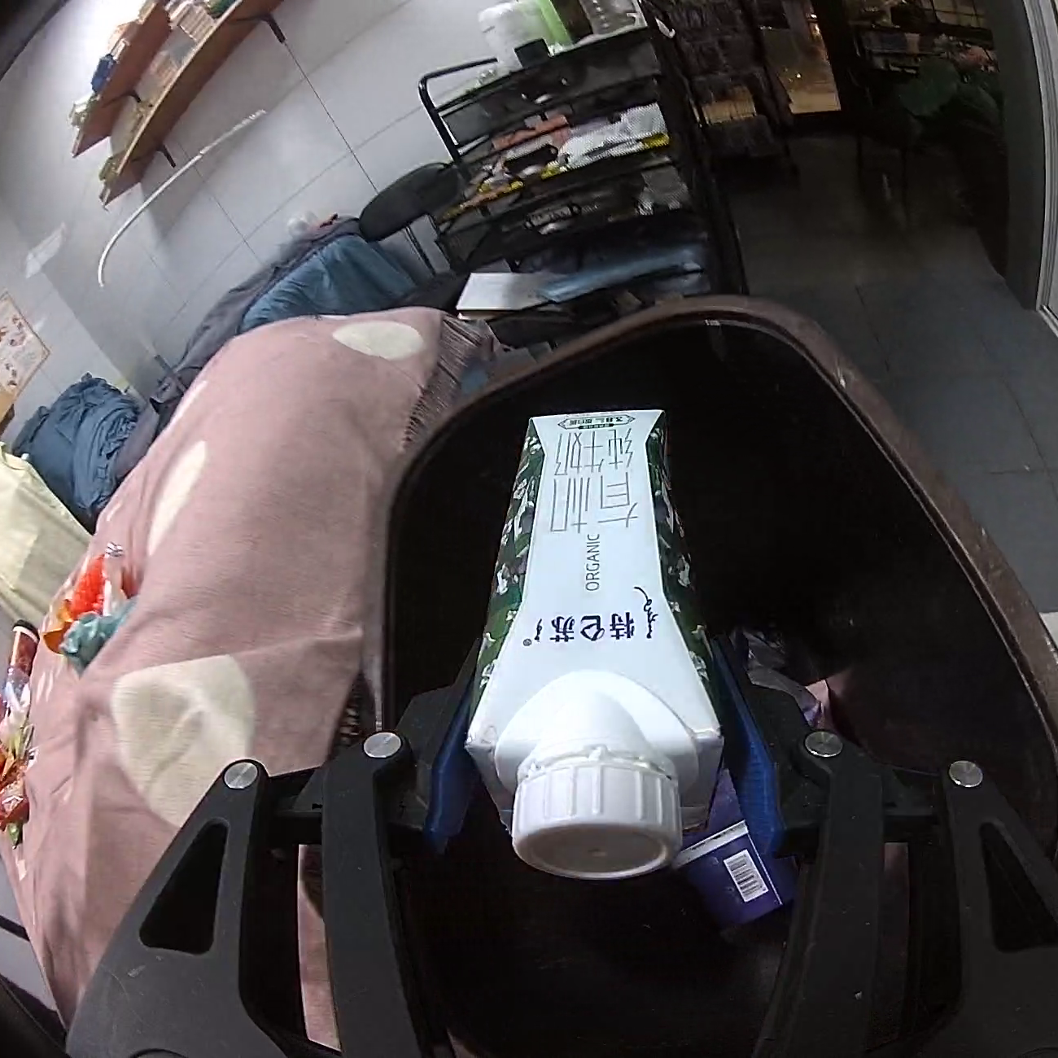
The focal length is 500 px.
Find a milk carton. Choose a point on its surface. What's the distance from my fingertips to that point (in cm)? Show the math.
Where the fingertips would meet: pixel (607, 665), depth ≈ 12.9 cm
Milk carton: pixel (595, 744), depth ≈ 7.5 cm
Forward = object depth - fingertip depth = 7.5 - 12.9 = -5.4 cm
Right of the fingertips ≈ -0.2 cm
Down from the fingertips ≈ -0.2 cm
Total distance = √(forward² + right² + down²) = √((-5.4)² + (-0.2)² + (-0.2)²) = 5.4 cm
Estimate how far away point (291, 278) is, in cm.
83.8
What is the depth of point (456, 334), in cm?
39.6
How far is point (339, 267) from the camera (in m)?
0.948
